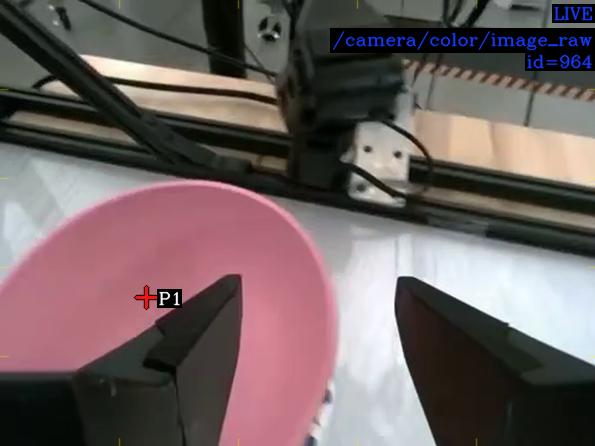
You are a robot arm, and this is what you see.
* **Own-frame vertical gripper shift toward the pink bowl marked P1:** down
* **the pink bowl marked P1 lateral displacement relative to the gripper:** 8.7 cm to the left
